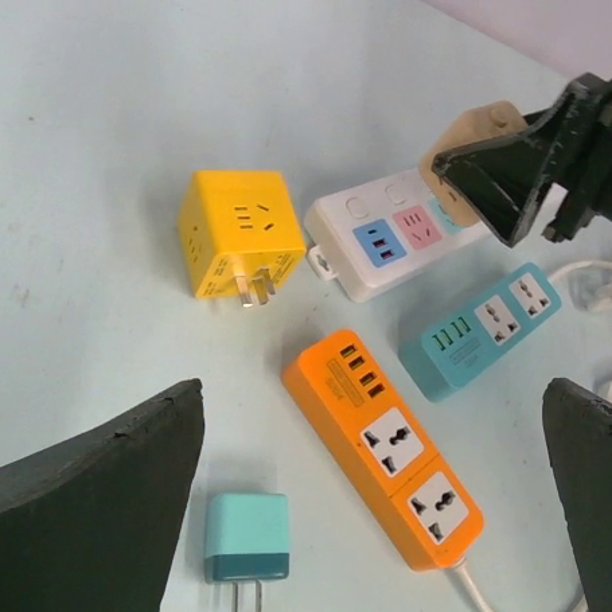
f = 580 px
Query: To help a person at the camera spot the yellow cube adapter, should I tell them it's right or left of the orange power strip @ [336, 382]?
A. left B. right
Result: A
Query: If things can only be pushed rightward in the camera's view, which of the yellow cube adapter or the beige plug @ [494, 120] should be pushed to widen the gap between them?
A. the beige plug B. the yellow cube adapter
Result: A
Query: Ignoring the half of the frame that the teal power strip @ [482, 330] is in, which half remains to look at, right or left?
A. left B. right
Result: A
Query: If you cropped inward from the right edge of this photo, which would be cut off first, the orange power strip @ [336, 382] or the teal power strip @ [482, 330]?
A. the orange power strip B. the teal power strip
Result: B
